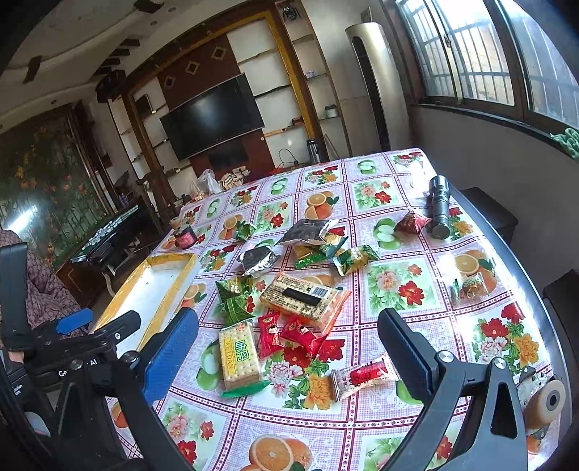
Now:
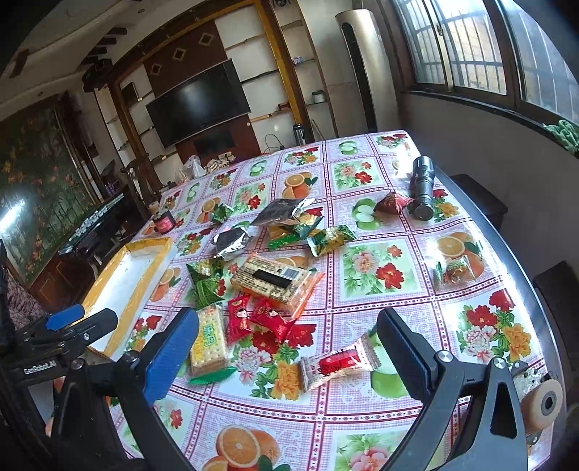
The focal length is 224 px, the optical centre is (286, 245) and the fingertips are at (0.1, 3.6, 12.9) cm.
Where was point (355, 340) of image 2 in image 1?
[381, 353]
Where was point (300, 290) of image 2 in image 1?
[329, 308]
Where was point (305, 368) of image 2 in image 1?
[336, 380]
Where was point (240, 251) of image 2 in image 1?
[267, 269]
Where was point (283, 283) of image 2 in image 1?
[313, 301]
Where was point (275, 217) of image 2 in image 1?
[302, 237]
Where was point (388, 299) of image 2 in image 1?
[410, 315]
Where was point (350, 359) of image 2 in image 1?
[378, 370]
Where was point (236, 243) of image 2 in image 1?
[263, 261]
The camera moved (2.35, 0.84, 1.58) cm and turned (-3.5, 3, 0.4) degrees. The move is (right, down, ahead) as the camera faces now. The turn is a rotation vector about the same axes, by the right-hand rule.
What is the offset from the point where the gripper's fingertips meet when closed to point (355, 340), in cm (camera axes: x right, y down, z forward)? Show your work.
Match in image 1: (381, 353)
Lens distortion: too large to triangulate
Estimated depth: about 20.2 cm
Right of the camera: about 6.9 cm
Down from the camera: about 9.5 cm
Offset = (right, down, depth) - fingertips = (6.9, 9.5, 20.2) - (0.1, 3.6, 12.9) = (6.8, 5.9, 7.3) cm
Between the fingers? no
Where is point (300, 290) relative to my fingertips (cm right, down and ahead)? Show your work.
Match in image 1: (329, 308)
Lens distortion: too large to triangulate
Estimated depth: about 25.3 cm
Right of the camera = (x - centre x) * depth / focal length = (300 - 286) * 25.3 / 224 = 1.6 cm
Down from the camera = (y - centre y) * depth / focal length = (290 - 245) * 25.3 / 224 = 5.1 cm
Offset = (right, down, depth) - fingertips = (1.6, 5.1, 25.3) - (0.1, 3.6, 12.9) = (1.5, 1.5, 12.4) cm
Between the fingers? no
